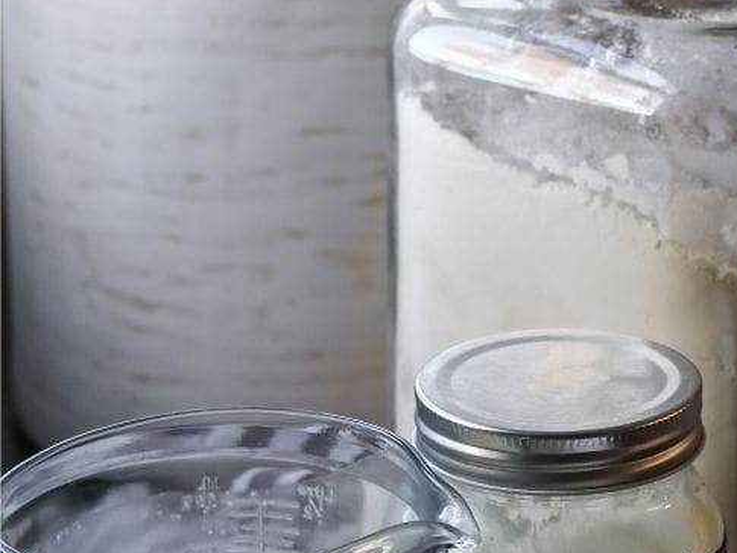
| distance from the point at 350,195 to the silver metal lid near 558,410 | 0.25 m |
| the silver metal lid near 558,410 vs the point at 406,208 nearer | The silver metal lid near 558,410 |
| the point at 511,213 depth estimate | 0.96 m |
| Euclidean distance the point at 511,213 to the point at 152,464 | 0.14 m |
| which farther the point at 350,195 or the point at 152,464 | The point at 350,195 |
